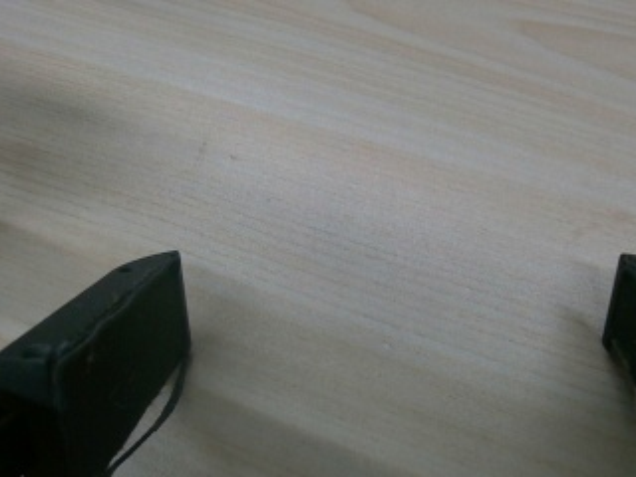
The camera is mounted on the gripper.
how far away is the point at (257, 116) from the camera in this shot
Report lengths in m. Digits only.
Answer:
0.138
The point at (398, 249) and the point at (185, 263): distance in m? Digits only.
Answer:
0.057
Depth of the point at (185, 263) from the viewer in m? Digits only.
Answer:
0.120
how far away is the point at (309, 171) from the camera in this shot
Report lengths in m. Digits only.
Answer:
0.128
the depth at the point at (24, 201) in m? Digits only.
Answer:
0.131
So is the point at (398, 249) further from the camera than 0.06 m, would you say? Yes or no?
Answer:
Yes.
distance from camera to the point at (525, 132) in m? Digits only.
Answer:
0.128
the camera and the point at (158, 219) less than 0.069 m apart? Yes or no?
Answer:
No.
